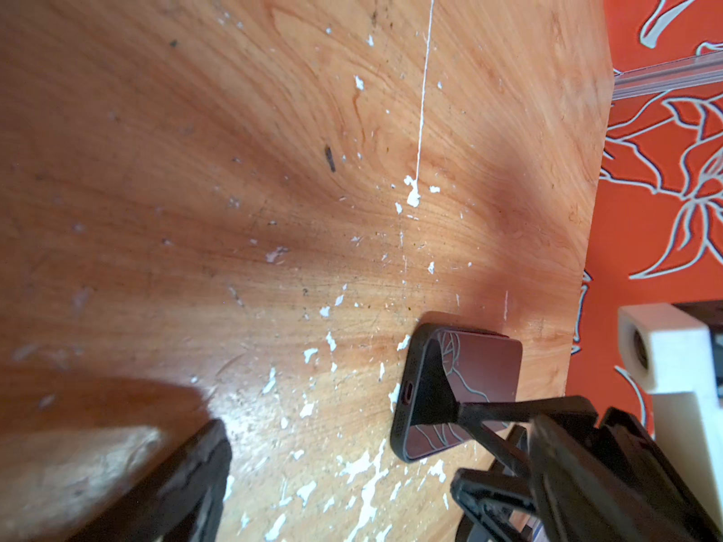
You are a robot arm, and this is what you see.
Could you check which is nearer to the camera, the black phone case at pixel (x=407, y=404) or the surface at (x=336, y=221)?
the surface at (x=336, y=221)
Estimate how far from the lens the surface at (x=629, y=365) is. Measure in mm.
147 mm
Which is at less depth: the surface at (x=277, y=483) or the surface at (x=411, y=91)?
the surface at (x=277, y=483)
Camera-to-surface at (x=718, y=230) range in mm?
485 mm
How far are the surface at (x=387, y=46) and the black phone case at pixel (x=407, y=404) from each other in mm?
169 mm
From where this photo was taken, how far away is the surface at (x=387, y=46) in mm?
133 mm
